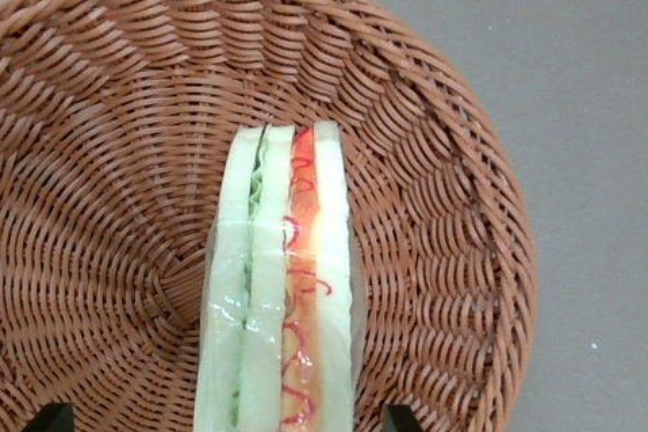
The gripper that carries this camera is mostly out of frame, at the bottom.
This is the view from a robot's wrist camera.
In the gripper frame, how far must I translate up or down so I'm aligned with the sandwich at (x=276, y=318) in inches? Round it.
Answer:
up: 1
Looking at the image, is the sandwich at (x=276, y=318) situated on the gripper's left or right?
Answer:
right
